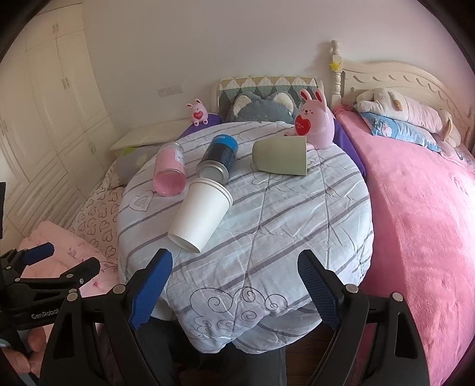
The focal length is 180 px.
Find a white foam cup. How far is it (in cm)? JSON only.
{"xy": [207, 202], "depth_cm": 24.4}
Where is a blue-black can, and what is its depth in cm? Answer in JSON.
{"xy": [216, 164], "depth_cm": 31.5}
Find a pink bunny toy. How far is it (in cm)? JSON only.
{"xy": [314, 121], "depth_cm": 35.6}
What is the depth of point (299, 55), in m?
0.848
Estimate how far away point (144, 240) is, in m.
0.277
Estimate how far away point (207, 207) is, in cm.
24.2
